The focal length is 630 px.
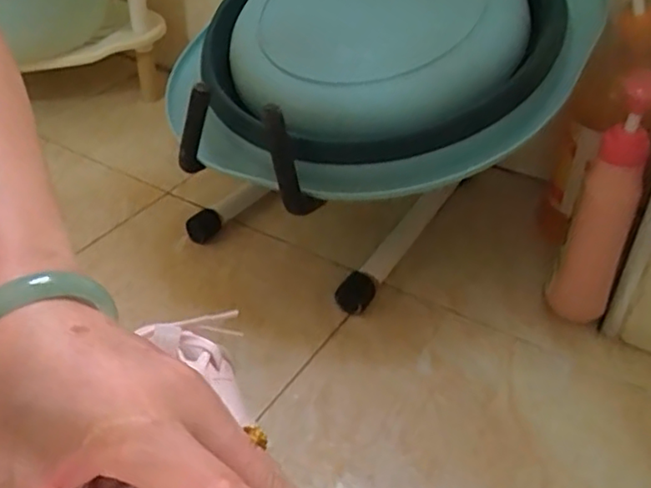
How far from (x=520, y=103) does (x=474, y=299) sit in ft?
0.714

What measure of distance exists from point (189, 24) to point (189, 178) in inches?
13.64

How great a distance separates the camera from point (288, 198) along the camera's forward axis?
0.545 m

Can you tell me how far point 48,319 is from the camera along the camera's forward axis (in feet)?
0.703

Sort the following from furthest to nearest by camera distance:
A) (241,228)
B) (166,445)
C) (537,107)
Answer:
1. (241,228)
2. (537,107)
3. (166,445)

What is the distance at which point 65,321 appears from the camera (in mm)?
215

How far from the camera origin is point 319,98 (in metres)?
0.554

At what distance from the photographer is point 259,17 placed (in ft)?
1.971

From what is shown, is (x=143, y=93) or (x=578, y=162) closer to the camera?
(x=578, y=162)

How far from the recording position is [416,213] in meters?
0.734

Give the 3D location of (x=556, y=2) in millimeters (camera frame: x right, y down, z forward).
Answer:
(204, -216, 579)

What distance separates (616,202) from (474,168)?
13.9 cm

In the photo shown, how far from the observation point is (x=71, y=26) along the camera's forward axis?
35.28 inches

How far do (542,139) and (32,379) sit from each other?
70.7 cm

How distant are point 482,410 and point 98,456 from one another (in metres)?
0.409

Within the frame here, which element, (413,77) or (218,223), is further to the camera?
(218,223)

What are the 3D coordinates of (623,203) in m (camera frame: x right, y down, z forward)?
(0.252, -0.036, 0.568)

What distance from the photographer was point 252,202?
0.752 metres

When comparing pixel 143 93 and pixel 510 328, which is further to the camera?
pixel 143 93

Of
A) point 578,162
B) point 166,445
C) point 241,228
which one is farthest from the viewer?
point 241,228

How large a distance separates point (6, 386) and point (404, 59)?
0.450 m

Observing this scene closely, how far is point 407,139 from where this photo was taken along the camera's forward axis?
1.697 ft

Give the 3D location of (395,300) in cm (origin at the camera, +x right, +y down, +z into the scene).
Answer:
(6.9, 5.7, 65.2)
